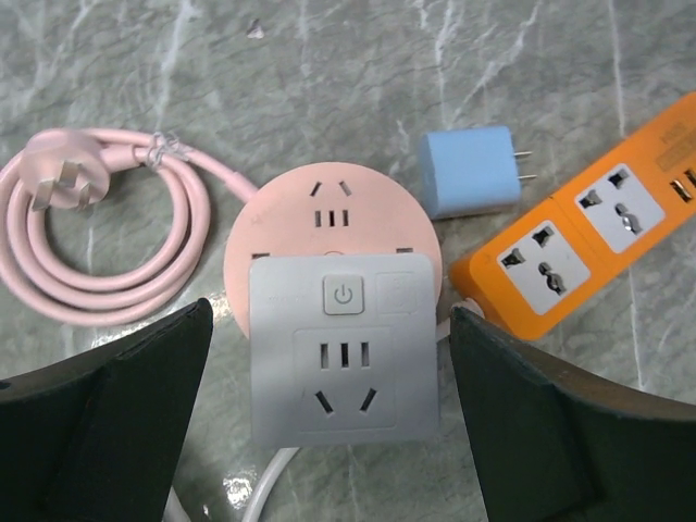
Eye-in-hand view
Suppose you trimmed away the right half of the picture. Would most of the orange power strip remain?
no
In a horizontally flipped copy of this image, which side of the blue two-pin plug would the round pink socket located at x=327, y=212 be on, right or left?
right
If this photo were printed on thin paper and held up to a light, would the round pink socket located at x=327, y=212 look to the right or left of the blue two-pin plug when seen from the front?
left
If the camera wanted to lean toward the orange power strip, which way would it lean, left or right?
right
If the arm drove the camera straight at either of the grey-white square socket located at x=346, y=360 or the orange power strip at the same speed, which would leave more time to stop before impact?
the orange power strip
In top-left-origin pixel coordinates, is the y of the grey-white square socket located at x=346, y=360 minus the y of the blue two-pin plug negative or positive?
positive
